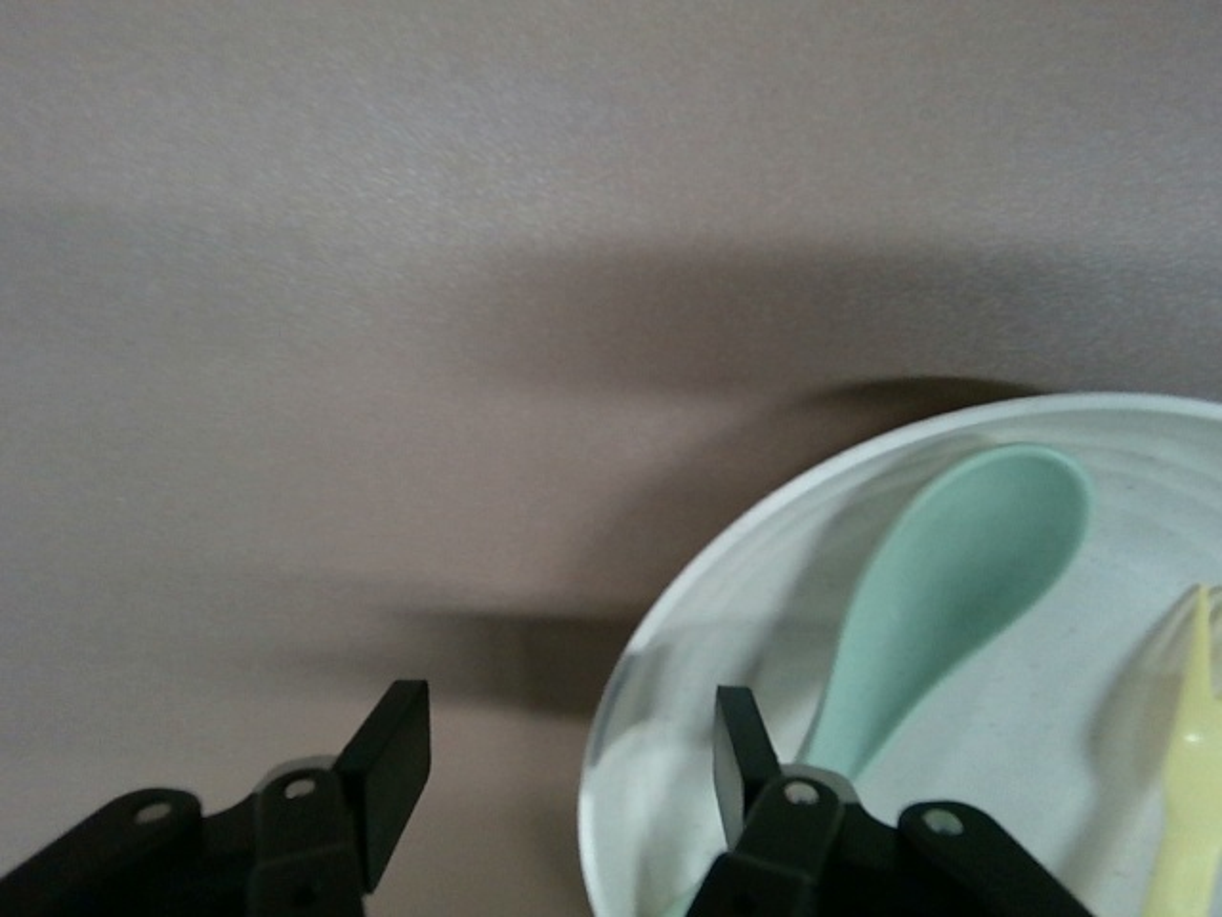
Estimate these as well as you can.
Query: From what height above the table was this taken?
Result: About 0.160 m.
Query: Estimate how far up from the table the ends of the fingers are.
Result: About 0.018 m.
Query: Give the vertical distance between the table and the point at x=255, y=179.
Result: About 0.000 m.
